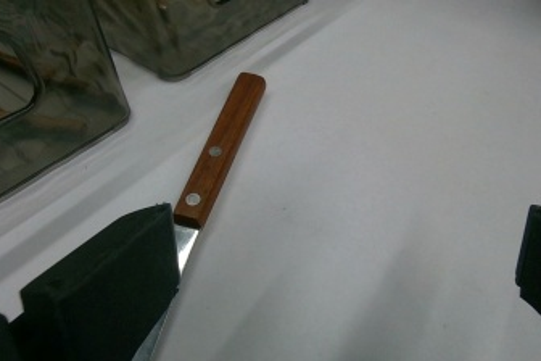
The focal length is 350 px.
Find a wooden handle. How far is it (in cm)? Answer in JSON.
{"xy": [195, 202], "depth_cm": 14.2}
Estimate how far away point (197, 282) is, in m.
0.13
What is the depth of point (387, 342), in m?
0.13
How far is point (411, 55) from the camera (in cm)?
24.7
